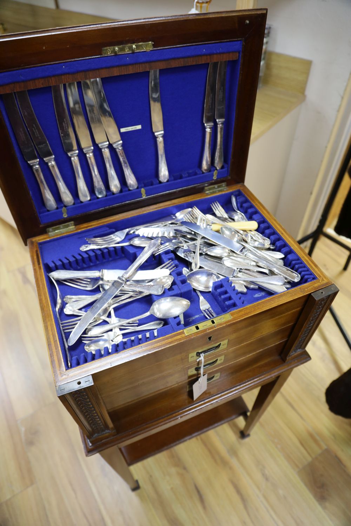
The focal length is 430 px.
width (the silver knife located at (68, 139)):
2.3 centimeters
the silver spoon located at (155, 310) span:
17.5 centimeters
the silver knife located at (68, 139) size along longest axis:
21.0 centimeters
the paper price tag located at (200, 380) width across:
1.9 centimeters
